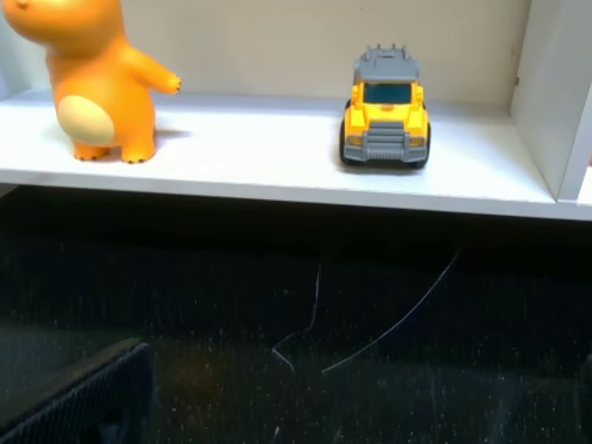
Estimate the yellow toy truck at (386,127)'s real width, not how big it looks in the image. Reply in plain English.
Side to side, the width of the yellow toy truck at (386,127) is about 0.052 meters.
